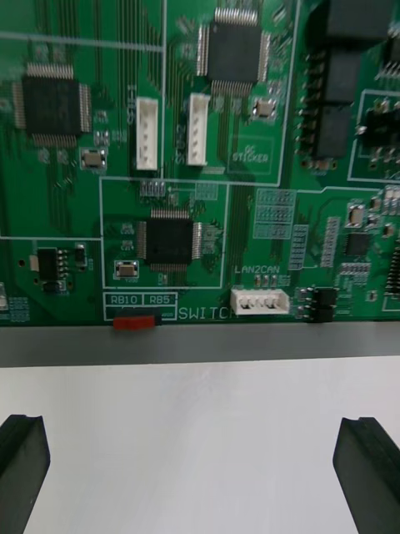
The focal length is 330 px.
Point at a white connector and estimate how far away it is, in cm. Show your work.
Location: (261, 302)
Edge pixels: (230, 302), (289, 302)
Size in the image = 289 - 230 = 59 px
Real size ≈ 1.4 cm
Depth = focal length · real size / size in the image = 330 · 1.4 / 59 = 7.8 cm
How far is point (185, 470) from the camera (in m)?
0.168
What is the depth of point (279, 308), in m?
0.077
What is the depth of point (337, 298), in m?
0.080
